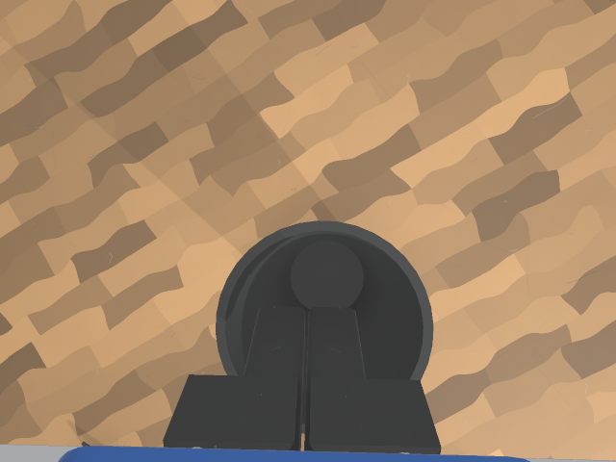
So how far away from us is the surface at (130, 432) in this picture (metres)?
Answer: 0.242m.
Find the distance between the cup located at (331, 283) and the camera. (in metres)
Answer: 0.228m.
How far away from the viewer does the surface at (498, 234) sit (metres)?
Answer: 0.226m.
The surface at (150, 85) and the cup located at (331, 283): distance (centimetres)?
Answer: 14.9cm.
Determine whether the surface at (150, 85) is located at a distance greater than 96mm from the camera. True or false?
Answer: True.
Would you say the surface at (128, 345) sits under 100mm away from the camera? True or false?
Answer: False.
